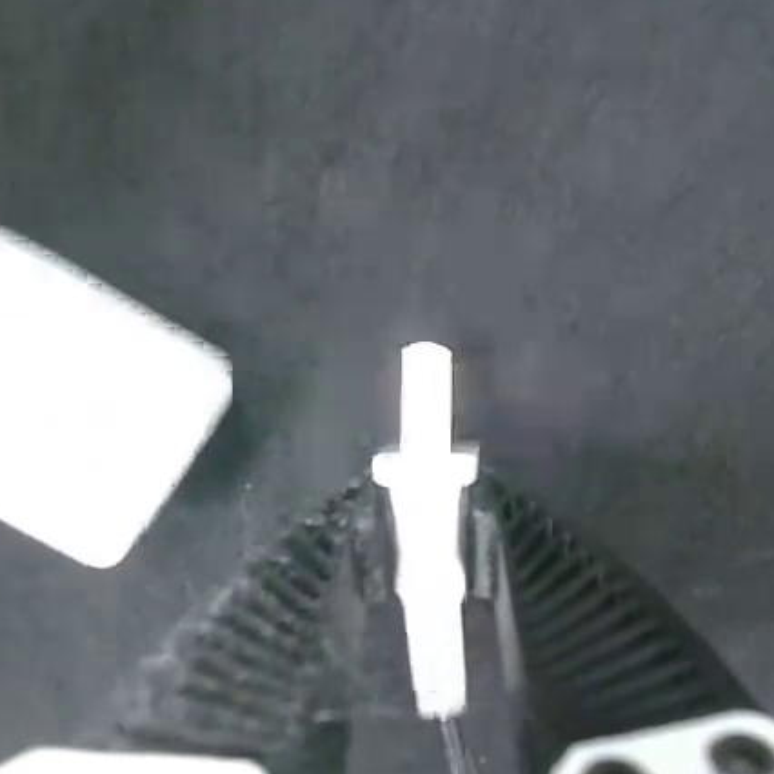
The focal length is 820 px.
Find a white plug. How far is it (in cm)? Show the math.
Pixel: (427, 473)
Edges: (425, 342), (425, 716)
Apparent size = 716 − 342 = 374 px
Physical size ≈ 6.0 cm
Depth = focal length × physical size / apparent size = 820 × 6.0 / 374 = 13.2 cm
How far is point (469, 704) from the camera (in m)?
0.148
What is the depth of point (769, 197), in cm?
12.0
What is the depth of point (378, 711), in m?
0.148
